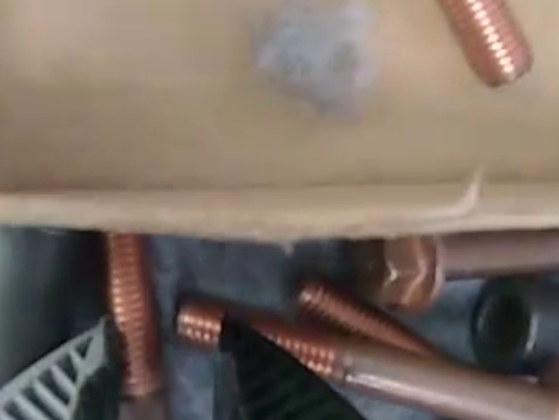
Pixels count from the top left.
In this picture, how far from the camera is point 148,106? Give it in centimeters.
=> 12.5 cm, roughly.
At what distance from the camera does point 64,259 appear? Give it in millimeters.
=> It's roughly 115 mm from the lens.
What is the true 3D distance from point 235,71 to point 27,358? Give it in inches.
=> Roughly 2.3 in in a straight line.
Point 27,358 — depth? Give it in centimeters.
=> About 11.1 cm.
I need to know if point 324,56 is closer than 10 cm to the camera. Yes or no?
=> no
